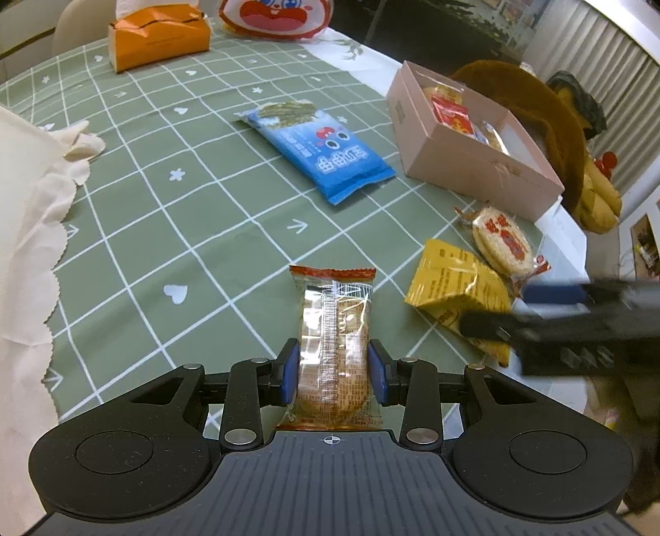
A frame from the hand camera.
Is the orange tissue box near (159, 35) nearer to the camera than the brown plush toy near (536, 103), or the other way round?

The orange tissue box

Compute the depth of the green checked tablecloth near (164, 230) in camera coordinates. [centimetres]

19.5 centimetres

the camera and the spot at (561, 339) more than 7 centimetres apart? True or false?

True

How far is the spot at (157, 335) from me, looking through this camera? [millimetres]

158 millimetres

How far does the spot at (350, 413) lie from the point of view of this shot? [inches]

5.1 inches

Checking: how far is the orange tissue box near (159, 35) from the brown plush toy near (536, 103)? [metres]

0.865 metres

